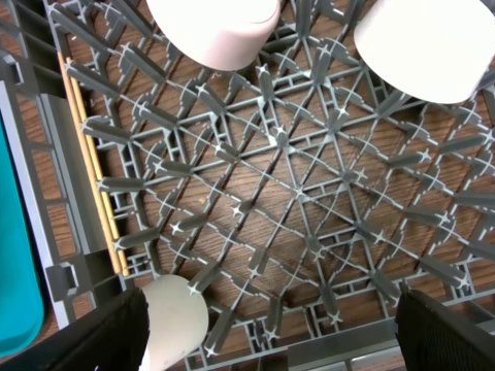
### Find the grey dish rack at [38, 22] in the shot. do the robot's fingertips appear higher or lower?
lower

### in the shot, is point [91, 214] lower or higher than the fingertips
higher

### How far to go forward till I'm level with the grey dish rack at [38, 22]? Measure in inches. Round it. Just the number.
12

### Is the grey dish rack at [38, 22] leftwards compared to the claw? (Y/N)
Y

